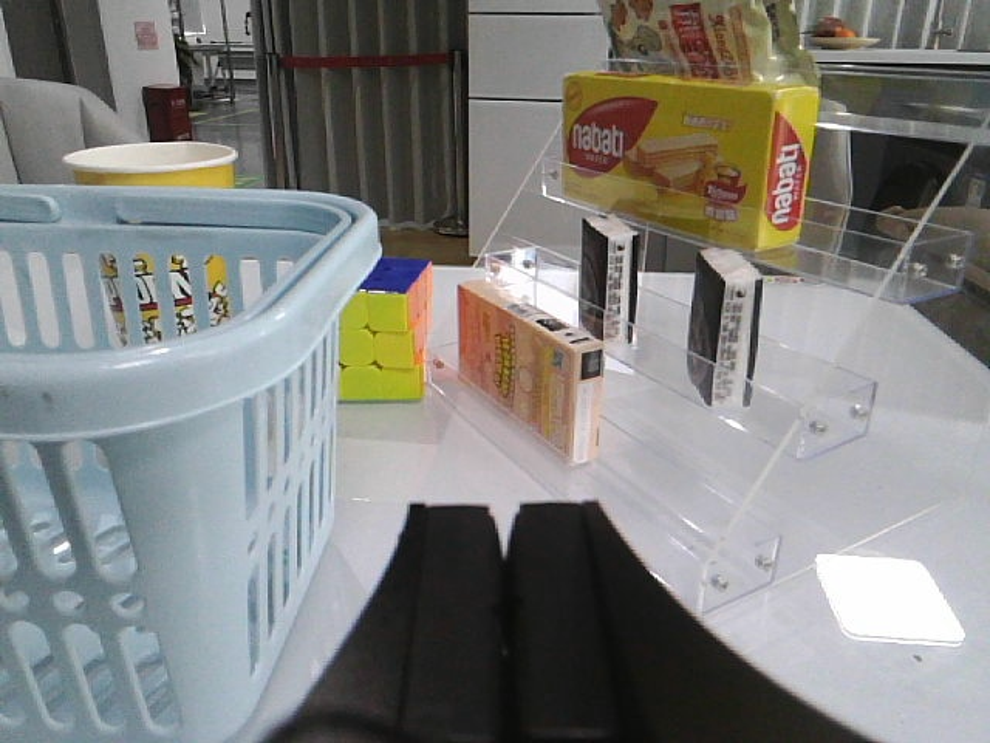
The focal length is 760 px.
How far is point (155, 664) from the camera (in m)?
0.27
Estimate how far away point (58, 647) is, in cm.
26.5
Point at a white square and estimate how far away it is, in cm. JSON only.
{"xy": [888, 596], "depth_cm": 39.2}
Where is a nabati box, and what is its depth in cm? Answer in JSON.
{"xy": [687, 133], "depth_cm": 46.7}
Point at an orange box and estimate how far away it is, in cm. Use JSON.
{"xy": [526, 369], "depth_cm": 51.6}
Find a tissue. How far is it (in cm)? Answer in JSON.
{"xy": [723, 325], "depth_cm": 40.1}
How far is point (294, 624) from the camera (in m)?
0.37
